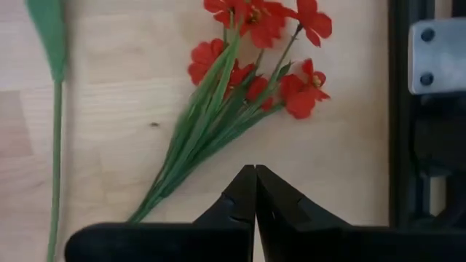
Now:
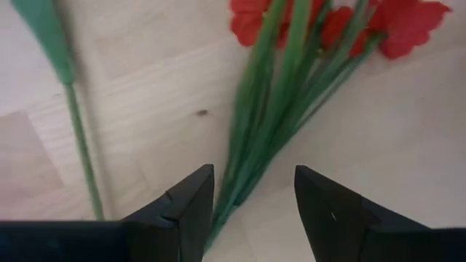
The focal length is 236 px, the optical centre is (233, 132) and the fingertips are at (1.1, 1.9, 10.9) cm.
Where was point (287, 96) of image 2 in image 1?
[213, 128]
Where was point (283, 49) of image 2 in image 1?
[214, 95]
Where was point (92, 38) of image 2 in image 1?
[84, 51]
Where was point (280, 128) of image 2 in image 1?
[205, 149]
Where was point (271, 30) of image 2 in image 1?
[210, 81]
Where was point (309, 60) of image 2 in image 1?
[236, 106]
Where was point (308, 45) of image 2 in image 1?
[235, 97]
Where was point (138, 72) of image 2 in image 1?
[113, 84]
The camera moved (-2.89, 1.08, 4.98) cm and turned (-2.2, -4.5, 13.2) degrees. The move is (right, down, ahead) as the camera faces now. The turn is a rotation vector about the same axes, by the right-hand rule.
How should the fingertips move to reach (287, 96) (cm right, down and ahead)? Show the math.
Same point in image 1: (213, 128)
Lens distortion: small
Corrected for the turn = (213, 128) rotated by (2.2, 4.5, -13.2) degrees = (230, 122)
Parallax in x = 230 - 287 = -57 px
Pixels from centre = 230 - 233 = -3 px
Depth = (focal length · move right - pixels from centre · move ahead) / parallax = (236 · (-2.89) - (-3) · 4.98) / (-57) = (-682.04 - (-14.94)) / (-57) = -667.1 / (-57) = 11.7 cm
Right of the camera = (x - centre x) · depth / focal length = (287 - 233) · 11.7 / 236 = 2.7 cm
Down from the camera = (y - centre y) · depth / focal length = (96 - 132) · 11.7 / 236 = -1.8 cm
Offset = (right, down, depth) - fingertips = (2.7, -1.8, 11.7) - (1.1, 1.9, 10.9) = (1.6, -3.7, 0.8) cm
Between the fingers? no
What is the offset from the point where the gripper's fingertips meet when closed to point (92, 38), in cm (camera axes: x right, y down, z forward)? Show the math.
Same point in image 1: (84, 51)
Lens distortion: small
Corrected for the turn = (84, 51) rotated by (2.2, 4.5, -13.2) degrees = (92, 78)
Parallax in y = 78 - 38 = 40 px
Pixels from centre = 78 - 132 = -54 px
Depth = (focal length · move down - pixels from centre · move ahead) / parallax = (236 · 1.08 - (-54) · 4.98) / 40 = (254.88 - (-268.92)) / 40 = 523.8 / 40 = 13.1 cm
Right of the camera = (x - centre x) · depth / focal length = (92 - 233) · 13.1 / 236 = -7.8 cm
Down from the camera = (y - centre y) · depth / focal length = (38 - 132) · 13.1 / 236 = -5.2 cm
Offset = (right, down, depth) - fingertips = (-7.8, -5.2, 13.1) - (1.1, 1.9, 10.9) = (-8.9, -7.1, 2.2) cm
Between the fingers? no
